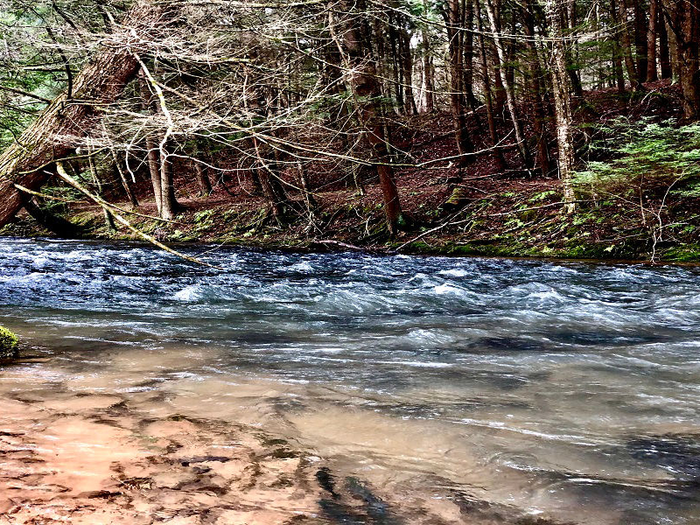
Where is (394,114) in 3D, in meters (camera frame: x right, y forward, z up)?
(1.36, 18.40, 4.61)

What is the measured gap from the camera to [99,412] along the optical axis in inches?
120

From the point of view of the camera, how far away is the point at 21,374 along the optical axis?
3.79 metres

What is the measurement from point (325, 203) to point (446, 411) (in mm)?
13630

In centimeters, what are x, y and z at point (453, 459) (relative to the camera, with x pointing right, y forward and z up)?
(47, 268, -89)

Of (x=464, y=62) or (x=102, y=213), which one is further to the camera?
(x=102, y=213)

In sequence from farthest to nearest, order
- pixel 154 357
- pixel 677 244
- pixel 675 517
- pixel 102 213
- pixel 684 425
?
1. pixel 102 213
2. pixel 677 244
3. pixel 154 357
4. pixel 684 425
5. pixel 675 517

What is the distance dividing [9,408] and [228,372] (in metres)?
1.41

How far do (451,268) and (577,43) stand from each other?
19.5ft

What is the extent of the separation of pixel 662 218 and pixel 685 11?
6.10 metres

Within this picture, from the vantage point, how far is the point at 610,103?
18.3 m

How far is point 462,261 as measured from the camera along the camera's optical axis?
11.2 m

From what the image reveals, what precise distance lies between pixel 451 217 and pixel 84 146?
28.5ft

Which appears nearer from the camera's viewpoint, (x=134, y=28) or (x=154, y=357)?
(x=154, y=357)

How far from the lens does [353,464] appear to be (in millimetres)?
2575

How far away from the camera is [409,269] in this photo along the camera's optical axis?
10.5m

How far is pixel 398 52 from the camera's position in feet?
67.1

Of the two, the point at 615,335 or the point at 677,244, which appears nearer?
the point at 615,335

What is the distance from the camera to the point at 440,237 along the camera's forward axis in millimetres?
13124

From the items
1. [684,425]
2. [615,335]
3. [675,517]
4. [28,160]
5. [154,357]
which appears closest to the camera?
[675,517]

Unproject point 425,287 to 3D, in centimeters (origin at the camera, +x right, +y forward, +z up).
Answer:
(109, 854, -36)

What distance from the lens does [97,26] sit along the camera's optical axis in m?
7.87

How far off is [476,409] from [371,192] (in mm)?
13398
